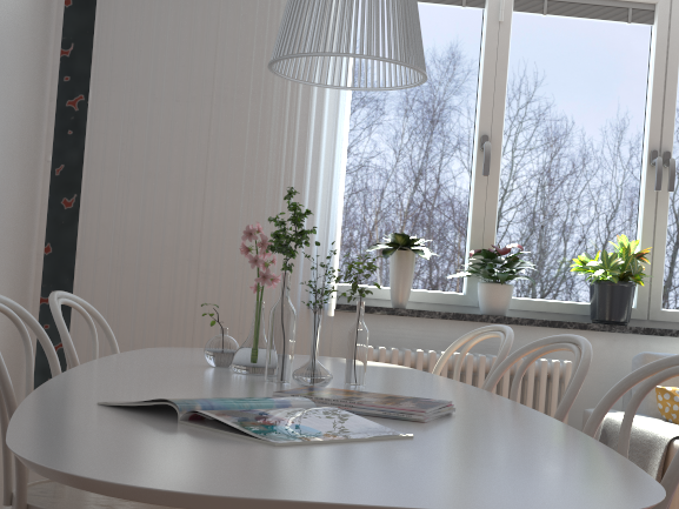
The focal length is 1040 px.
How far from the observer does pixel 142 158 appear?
4.15m

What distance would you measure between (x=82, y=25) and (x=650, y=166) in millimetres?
2493

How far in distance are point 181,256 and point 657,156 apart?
2.12 meters

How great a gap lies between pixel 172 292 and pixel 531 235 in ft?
5.23

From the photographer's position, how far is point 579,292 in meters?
4.62

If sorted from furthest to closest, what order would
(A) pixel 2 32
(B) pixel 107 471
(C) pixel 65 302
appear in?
(A) pixel 2 32
(C) pixel 65 302
(B) pixel 107 471

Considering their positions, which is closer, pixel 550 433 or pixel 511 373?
pixel 550 433

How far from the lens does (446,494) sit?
1.06 m

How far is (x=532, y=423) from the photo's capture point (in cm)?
179

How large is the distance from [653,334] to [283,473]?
3.51 m

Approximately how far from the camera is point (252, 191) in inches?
165

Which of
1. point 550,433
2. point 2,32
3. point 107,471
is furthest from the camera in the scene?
point 2,32

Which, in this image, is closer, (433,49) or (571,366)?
(571,366)

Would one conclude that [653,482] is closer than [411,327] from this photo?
Yes

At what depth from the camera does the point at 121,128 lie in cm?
412

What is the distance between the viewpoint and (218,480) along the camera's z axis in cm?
103

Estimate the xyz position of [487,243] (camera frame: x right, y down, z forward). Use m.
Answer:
(0.64, -0.05, 4.54)

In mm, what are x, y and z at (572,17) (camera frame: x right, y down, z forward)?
(1022, -1043, 4639)

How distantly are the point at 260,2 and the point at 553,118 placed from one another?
1397mm

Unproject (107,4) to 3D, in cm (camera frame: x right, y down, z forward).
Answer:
(-92, -99, 412)

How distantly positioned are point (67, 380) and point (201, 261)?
2.27m

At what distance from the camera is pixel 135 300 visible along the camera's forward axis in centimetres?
410

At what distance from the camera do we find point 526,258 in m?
4.60
